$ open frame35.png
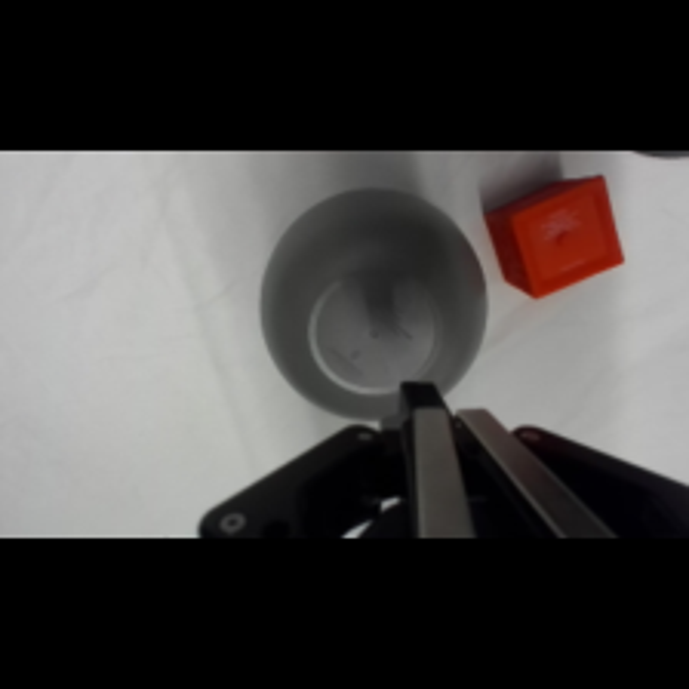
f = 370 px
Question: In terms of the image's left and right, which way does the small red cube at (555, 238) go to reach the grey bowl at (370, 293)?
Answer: Left

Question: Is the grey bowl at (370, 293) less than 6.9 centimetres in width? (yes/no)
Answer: No

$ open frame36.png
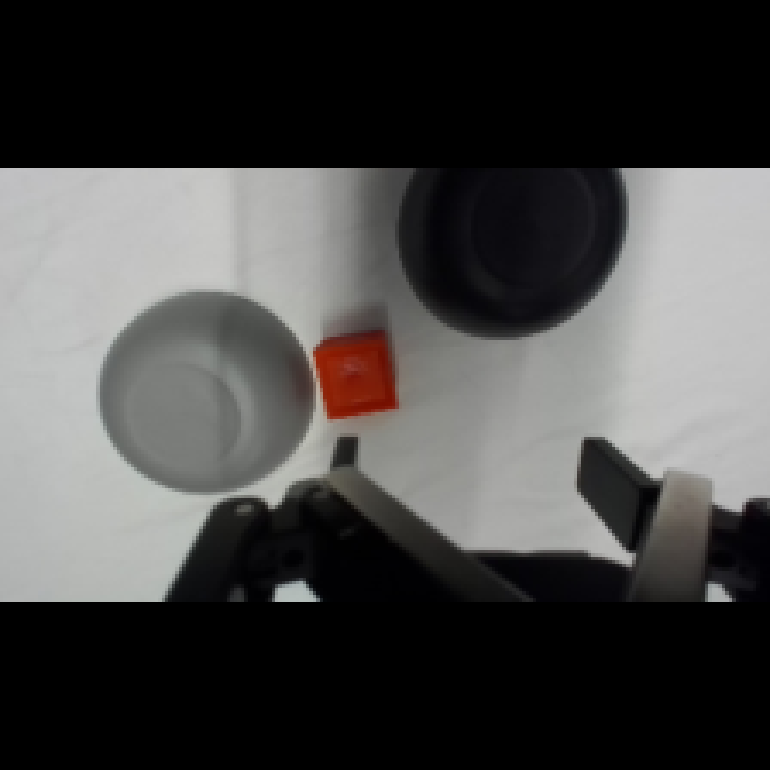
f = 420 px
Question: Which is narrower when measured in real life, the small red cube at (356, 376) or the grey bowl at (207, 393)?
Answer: The small red cube

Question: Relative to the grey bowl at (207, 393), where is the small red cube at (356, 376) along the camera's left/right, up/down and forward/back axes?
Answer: Right: 10.4 centimetres, up: 1.3 centimetres and forward: 1.4 centimetres

